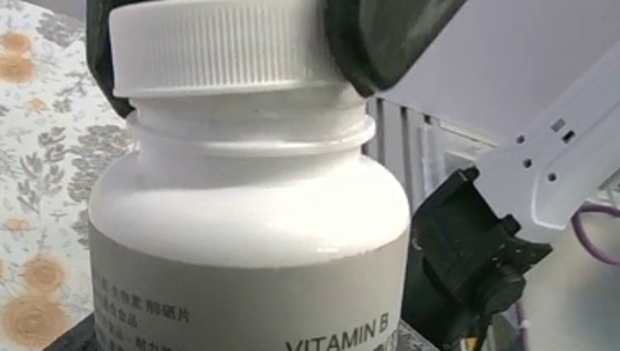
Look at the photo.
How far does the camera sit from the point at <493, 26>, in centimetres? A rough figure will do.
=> Approx. 77 cm.
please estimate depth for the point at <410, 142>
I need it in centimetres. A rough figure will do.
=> Approx. 79 cm.
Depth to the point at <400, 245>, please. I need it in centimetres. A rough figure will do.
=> Approx. 10 cm.
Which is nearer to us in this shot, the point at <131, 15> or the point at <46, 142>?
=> The point at <131, 15>.
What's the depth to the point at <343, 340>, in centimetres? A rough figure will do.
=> Approx. 10 cm.
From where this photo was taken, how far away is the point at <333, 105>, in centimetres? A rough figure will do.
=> Approx. 10 cm.
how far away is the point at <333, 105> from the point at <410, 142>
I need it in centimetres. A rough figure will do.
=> Approx. 70 cm.
